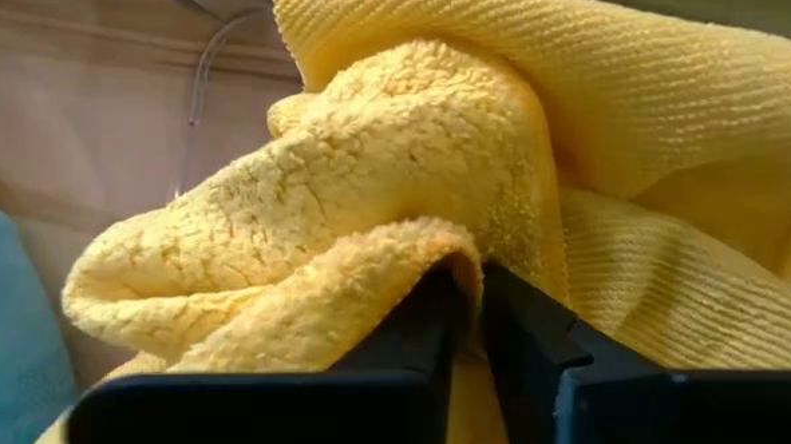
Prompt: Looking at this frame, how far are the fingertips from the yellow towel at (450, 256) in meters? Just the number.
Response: 0.025

